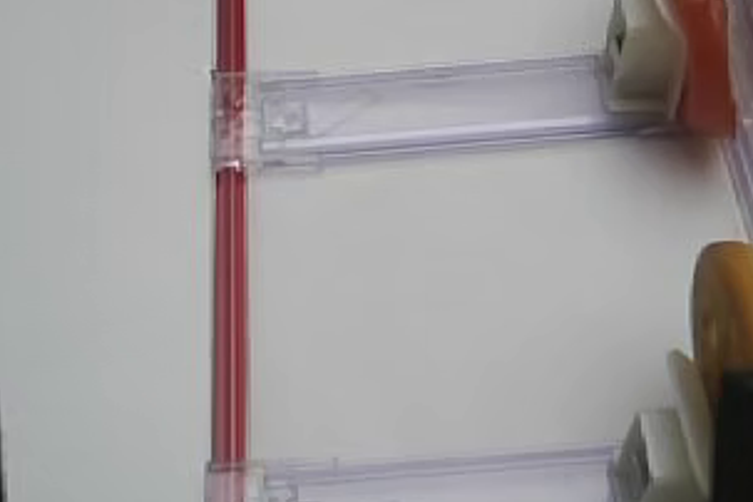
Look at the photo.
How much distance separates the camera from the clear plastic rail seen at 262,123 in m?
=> Seen from the camera, the clear plastic rail seen at 262,123 lies at a depth of 0.413m.
